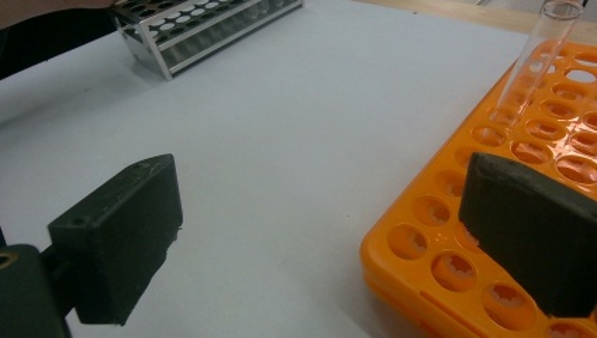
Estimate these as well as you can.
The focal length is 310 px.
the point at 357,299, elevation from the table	0 centimetres
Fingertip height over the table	10 centimetres
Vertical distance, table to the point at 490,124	5 centimetres
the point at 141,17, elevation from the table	7 centimetres
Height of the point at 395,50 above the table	0 centimetres
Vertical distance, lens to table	19 centimetres
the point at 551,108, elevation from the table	5 centimetres
